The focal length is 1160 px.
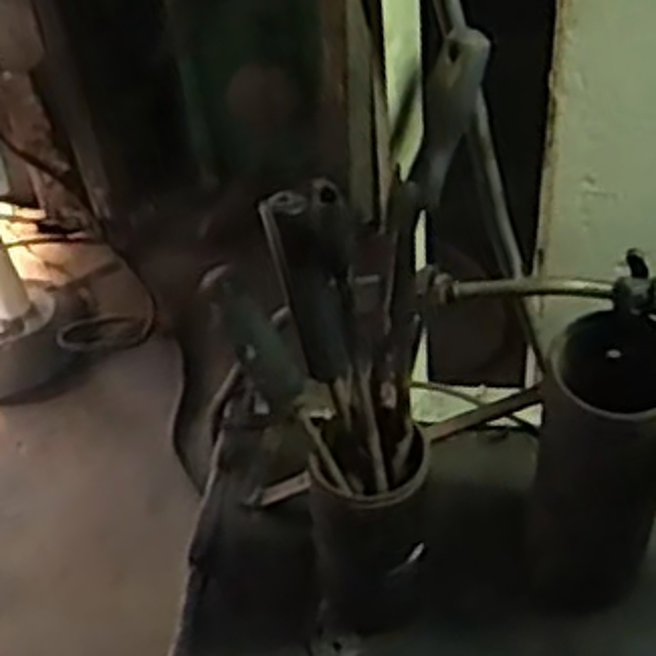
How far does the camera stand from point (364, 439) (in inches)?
30.07

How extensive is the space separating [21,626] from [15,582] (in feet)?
0.277

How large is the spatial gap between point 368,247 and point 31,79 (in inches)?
70.69

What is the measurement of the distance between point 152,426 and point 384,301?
1547mm

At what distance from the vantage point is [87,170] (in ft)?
8.069

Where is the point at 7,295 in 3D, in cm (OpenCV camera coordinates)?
(-61.5, -6.3, 229.8)

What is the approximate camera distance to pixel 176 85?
2419 mm

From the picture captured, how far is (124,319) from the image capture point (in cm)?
234.6

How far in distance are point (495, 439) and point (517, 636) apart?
0.671ft

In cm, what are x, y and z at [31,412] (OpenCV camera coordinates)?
(-54.8, 15.7, 221.1)

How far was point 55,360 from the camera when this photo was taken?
7.428 ft

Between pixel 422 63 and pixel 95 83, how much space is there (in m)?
1.677

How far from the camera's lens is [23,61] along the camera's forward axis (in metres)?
2.333

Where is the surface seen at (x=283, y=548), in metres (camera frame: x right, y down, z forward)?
(-0.034, 0.171, 0.910)

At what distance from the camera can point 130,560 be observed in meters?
1.959

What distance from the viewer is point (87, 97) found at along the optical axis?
2.304m

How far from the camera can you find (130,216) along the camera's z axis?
97.01 inches
